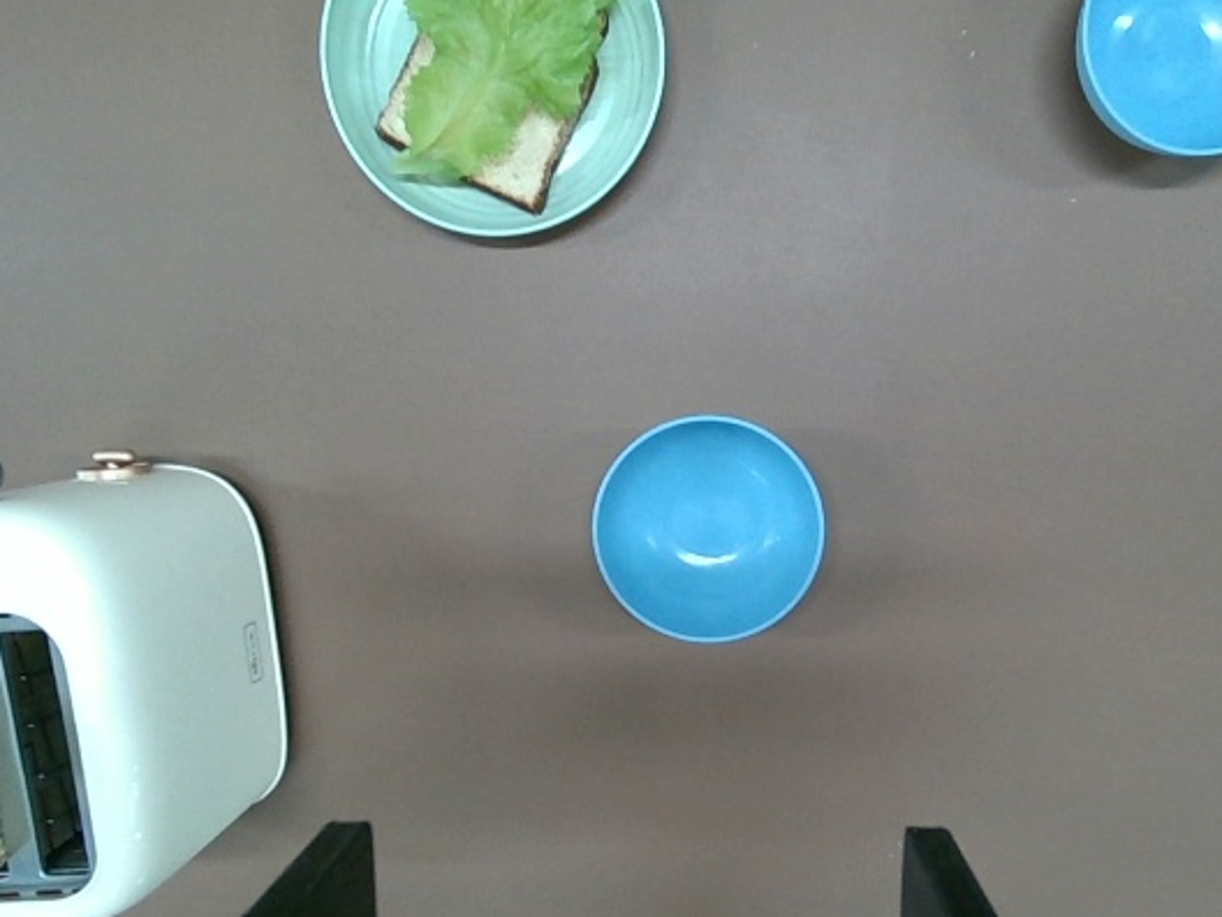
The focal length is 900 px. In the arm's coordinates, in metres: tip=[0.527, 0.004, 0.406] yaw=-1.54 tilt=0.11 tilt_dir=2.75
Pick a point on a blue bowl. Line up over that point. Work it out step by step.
Blue bowl: pixel (709, 519)
Spot straight below the gripper: (711, 488)
Offset right in the image ≈ -0.002 m
Offset up in the image ≈ -0.019 m
Image right, in the arm's axes = (cos(yaw), sin(yaw)) = (cos(-1.54), sin(-1.54)) = (0.031, -1.000)
Image up, in the arm's axes = (-sin(yaw), cos(yaw)) = (1.000, 0.031)
Move = offset right × image right + offset up × image up = -0.002 × (0.031, -1.000) + (-0.019) × (1.000, 0.031) = (-0.019, 0.001) m
Goal = tip + move = (0.527, 0.004) + (-0.019, 0.001) = (0.508, 0.005) m
Distance to move = √((-0.019)² + 0.001²) = 0.019 m
Lined up to begin with (within 0.02 m)? 0.019 < 0.02, so yes
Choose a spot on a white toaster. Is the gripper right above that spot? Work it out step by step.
White toaster: pixel (114, 614)
Spot straight below the gripper: (711, 488)
Offset right in the image ≈ -0.284 m
Offset up in the image ≈ -0.034 m
Image right, in the arm's axes = (cos(yaw), sin(yaw)) = (cos(-1.54), sin(-1.54)) = (0.031, -1.000)
Image up, in the arm's axes = (-sin(yaw), cos(yaw)) = (1.000, 0.031)
Move = offset right × image right + offset up × image up = -0.284 × (0.031, -1.000) + (-0.034) × (1.000, 0.031) = (-0.043, 0.283) m
Goal = tip + move = (0.527, 0.004) + (-0.043, 0.283) = (0.484, 0.287) m
Distance to move = √((-0.043)² + 0.283²) = 0.286 m
Lined up (within 0.02 m)? 0.286 ≥ 0.02, so no
